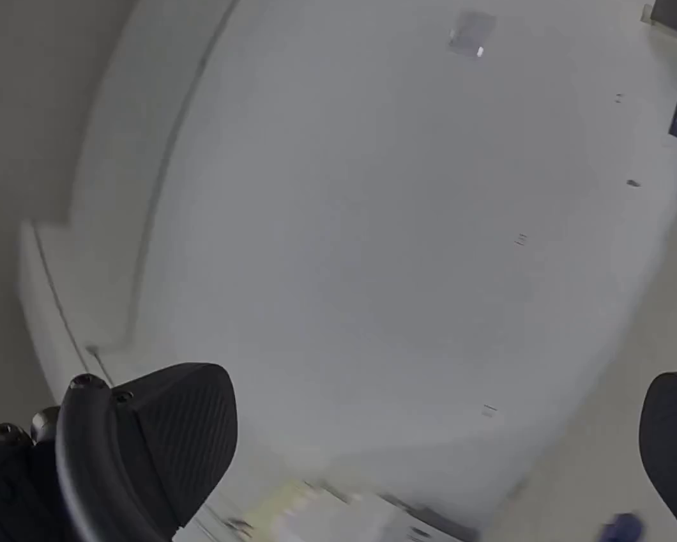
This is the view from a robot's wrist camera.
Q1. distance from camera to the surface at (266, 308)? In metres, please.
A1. Roughly 1.72 metres from the viewpoint.

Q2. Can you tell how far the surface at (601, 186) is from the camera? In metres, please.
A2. It's roughly 0.95 metres from the lens.

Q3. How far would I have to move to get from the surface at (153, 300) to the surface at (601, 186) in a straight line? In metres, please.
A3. approx 2.51 metres

